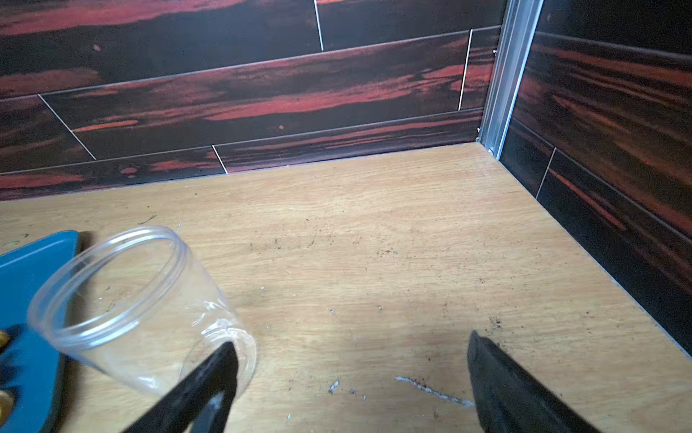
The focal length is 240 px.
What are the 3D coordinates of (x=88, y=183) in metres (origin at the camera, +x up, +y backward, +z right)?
(0.058, -0.483, -0.523)

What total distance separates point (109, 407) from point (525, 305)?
0.338 meters

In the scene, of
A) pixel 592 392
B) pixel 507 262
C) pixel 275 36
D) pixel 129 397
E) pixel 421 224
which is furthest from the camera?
pixel 275 36

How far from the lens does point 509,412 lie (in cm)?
7.9

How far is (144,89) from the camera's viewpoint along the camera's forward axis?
390mm

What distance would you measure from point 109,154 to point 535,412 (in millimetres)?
648

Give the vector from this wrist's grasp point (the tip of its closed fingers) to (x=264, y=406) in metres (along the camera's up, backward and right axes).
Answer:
(-0.077, -0.078, -0.062)

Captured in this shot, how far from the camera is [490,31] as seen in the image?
372 millimetres

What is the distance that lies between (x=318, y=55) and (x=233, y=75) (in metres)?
0.140

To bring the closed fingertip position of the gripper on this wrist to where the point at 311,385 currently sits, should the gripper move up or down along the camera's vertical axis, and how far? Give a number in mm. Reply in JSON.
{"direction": "down", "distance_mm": 68}

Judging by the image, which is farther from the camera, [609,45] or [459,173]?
[459,173]

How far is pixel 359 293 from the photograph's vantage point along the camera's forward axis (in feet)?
0.765

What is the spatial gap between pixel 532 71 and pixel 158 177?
0.674 m

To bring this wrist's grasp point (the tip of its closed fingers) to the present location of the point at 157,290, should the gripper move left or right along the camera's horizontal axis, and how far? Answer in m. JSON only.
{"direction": "left", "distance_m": 0.095}

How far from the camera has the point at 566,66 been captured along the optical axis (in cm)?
29.9

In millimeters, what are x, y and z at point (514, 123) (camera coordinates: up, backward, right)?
(142, -407, 277)

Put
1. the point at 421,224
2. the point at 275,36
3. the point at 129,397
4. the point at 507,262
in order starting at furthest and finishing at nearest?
the point at 275,36 → the point at 421,224 → the point at 507,262 → the point at 129,397

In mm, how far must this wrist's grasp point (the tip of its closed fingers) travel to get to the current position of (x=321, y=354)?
116

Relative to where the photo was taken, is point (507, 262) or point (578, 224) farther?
point (578, 224)

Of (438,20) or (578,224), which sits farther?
(438,20)

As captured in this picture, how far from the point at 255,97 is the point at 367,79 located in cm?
19.1

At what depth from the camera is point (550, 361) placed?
175 millimetres

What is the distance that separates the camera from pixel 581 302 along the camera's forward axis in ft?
0.669

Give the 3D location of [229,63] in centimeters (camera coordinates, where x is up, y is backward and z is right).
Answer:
(22.0, -37.8, -19.0)

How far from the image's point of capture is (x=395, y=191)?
351mm

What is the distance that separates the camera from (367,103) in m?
0.427

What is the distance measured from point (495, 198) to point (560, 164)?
0.340 ft
